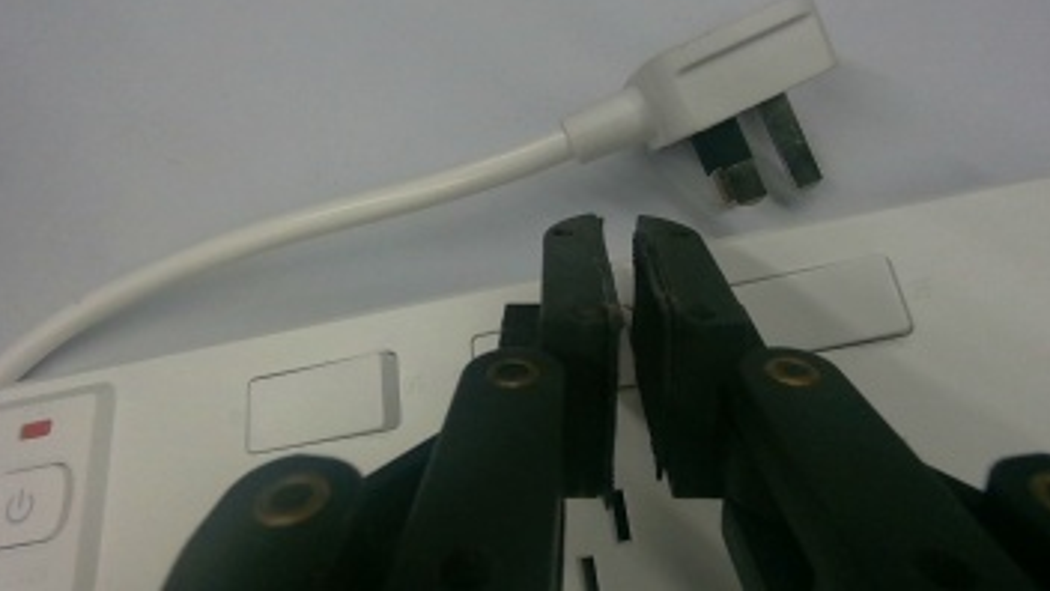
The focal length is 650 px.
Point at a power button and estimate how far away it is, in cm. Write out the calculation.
Location: (28, 493)
Edges: (23, 470), (23, 544)
Span in pixels = 544 - 470 = 74 px
True span ≈ 1.3 cm
Depth = focal length * true span / span in pixels = 650 * 1.3 / 74 = 11.4 cm
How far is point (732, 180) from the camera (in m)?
0.13
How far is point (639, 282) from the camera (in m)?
0.09
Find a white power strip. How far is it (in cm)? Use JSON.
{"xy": [959, 294], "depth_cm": 10.4}
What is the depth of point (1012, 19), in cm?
14.6
